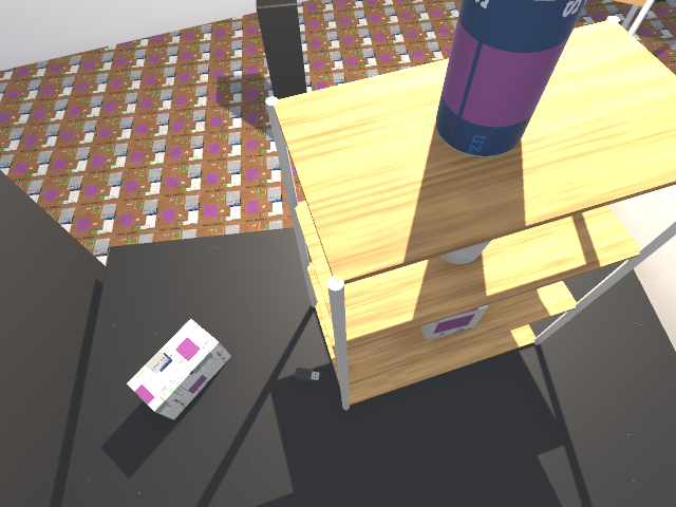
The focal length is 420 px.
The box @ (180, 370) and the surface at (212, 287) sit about 18.2 cm from each other.
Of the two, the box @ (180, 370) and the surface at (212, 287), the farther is the surface at (212, 287).
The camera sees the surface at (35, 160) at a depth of 194.1 cm.
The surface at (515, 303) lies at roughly 56.2 cm from the camera.
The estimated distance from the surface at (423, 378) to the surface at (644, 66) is 48.2 cm.
